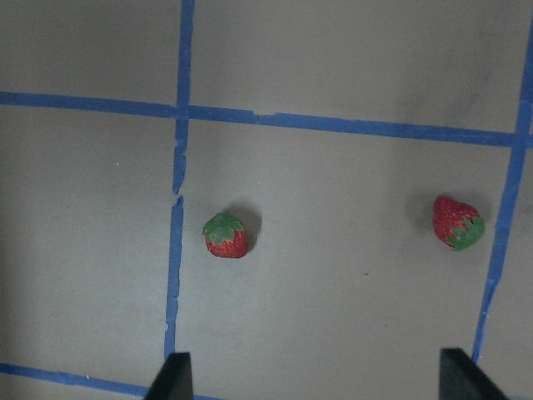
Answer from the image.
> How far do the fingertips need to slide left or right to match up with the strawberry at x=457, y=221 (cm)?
That's 10.4 cm to the right.
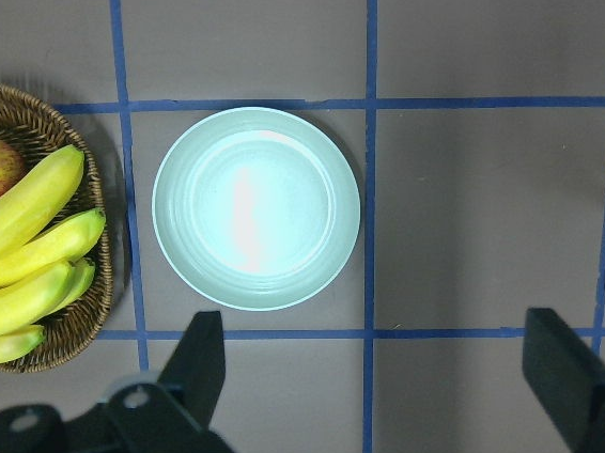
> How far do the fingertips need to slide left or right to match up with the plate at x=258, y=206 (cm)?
That's 9.7 cm to the left.
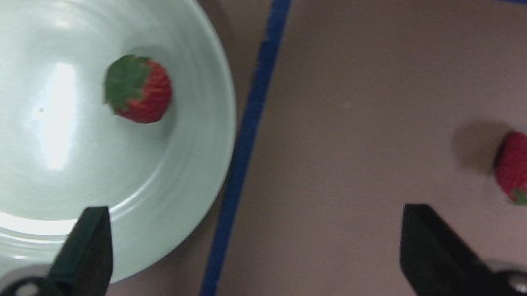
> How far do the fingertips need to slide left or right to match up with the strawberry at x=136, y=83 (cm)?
That's 5.0 cm to the left.
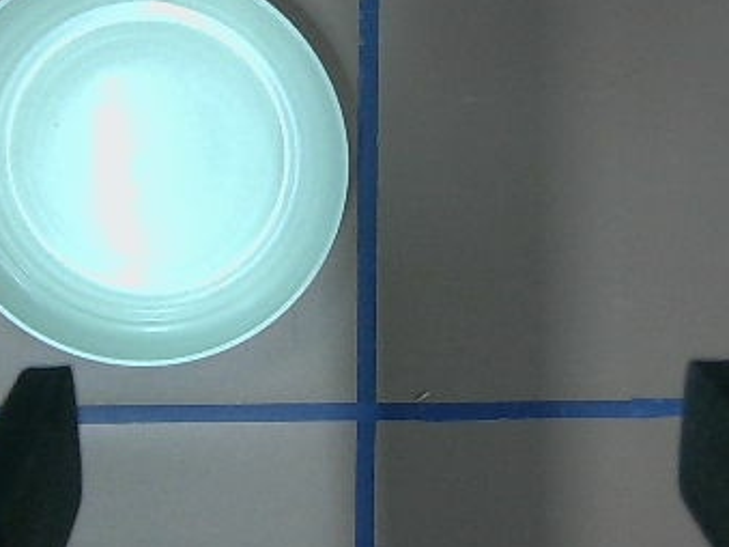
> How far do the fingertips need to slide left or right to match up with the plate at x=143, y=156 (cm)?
That's 9.9 cm to the left.
